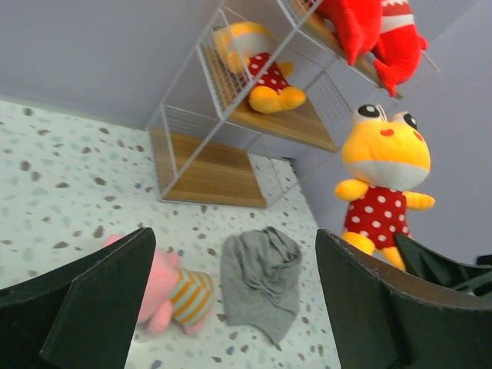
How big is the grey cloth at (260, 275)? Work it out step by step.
Actual size ~ 19.7 cm
Endpoints: (258, 327), (262, 230)
Size in pixels = sqrt((262 - 258)**2 + (327 - 230)**2) = 97 px
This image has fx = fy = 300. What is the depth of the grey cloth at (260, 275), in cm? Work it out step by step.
Depth = focal length * actual size / size in pixels = 300 * 19.7 / 97 = 60.9 cm
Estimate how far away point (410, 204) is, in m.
0.38
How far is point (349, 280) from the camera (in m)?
0.10
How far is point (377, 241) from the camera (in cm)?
36.0
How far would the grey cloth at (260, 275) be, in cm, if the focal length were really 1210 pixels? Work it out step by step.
Depth = focal length * actual size / size in pixels = 1210 * 19.7 / 97 = 245.7 cm
